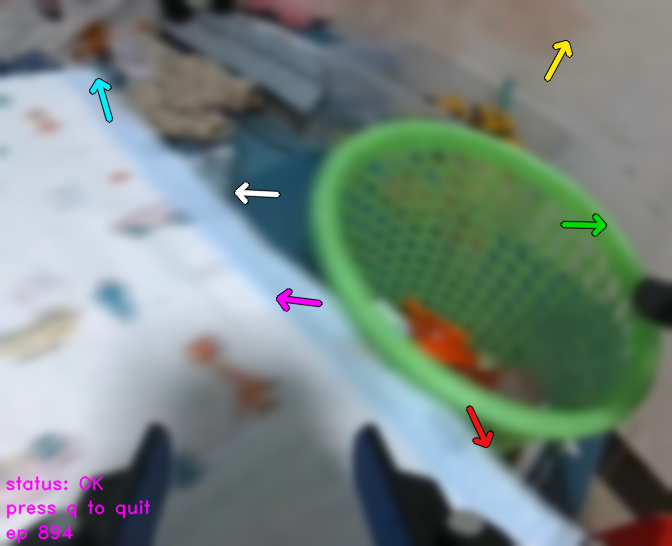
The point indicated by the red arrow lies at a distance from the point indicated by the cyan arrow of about eighteen inches.
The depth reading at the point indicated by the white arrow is thirty-one inches.
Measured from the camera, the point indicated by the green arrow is fourteen inches away.
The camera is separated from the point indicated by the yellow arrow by thirty inches.
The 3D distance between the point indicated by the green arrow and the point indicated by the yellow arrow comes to twenty-four inches.
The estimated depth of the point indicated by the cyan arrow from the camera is fifteen inches.
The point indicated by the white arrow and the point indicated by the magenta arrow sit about twenty-three inches from each other.
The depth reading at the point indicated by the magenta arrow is ten inches.
